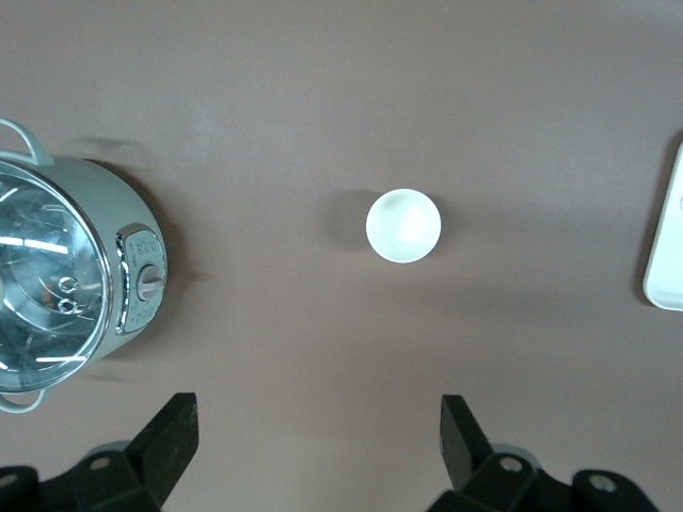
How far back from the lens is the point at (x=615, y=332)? It's about 52.5 centimeters away.
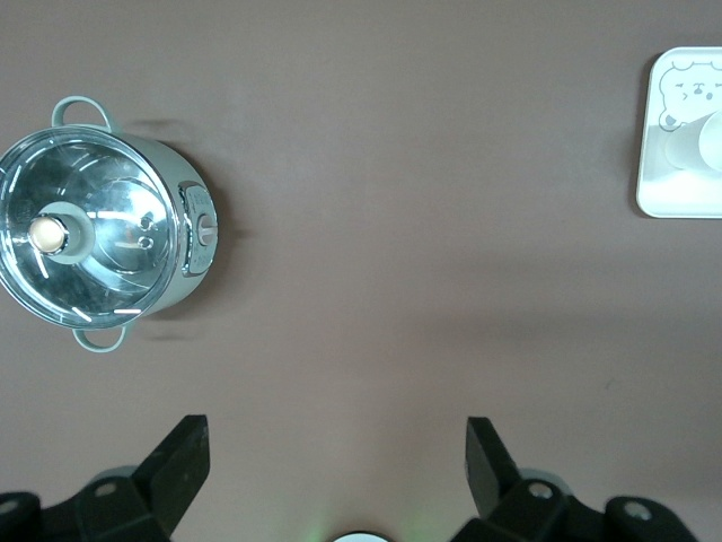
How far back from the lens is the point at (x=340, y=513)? It's about 71.0 centimeters away.
